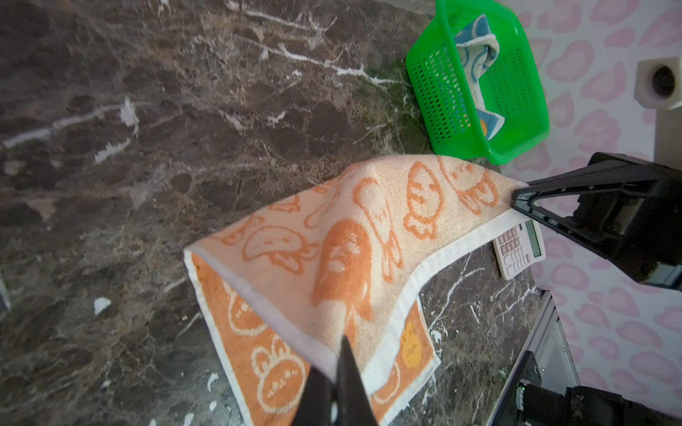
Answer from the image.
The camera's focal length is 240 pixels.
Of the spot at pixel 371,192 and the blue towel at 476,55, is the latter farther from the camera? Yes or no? Yes
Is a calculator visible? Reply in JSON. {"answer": "yes"}
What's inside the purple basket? The basket is green, not purple, and it holds a blue and white cloth.
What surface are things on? Dark marble-patterned surface
